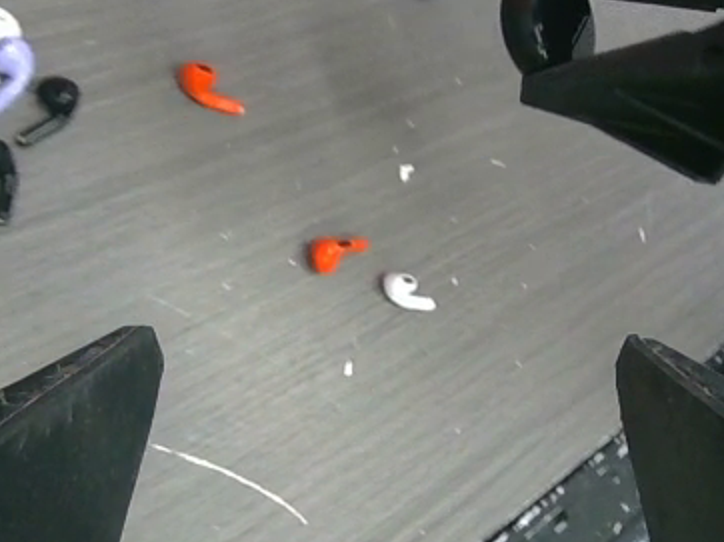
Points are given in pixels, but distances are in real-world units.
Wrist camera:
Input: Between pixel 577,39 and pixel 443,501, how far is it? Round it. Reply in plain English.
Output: It comes to 9 in.
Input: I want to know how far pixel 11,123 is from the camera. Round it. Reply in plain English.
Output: It's about 12 in away.
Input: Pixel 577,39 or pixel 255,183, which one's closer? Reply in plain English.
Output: Pixel 577,39, by the look of it.
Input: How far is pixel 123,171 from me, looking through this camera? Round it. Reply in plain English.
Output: Close to 13 in.
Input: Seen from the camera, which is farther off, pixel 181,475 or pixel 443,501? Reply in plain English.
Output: It would be pixel 443,501.
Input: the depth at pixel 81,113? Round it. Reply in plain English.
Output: It's 13 in away.
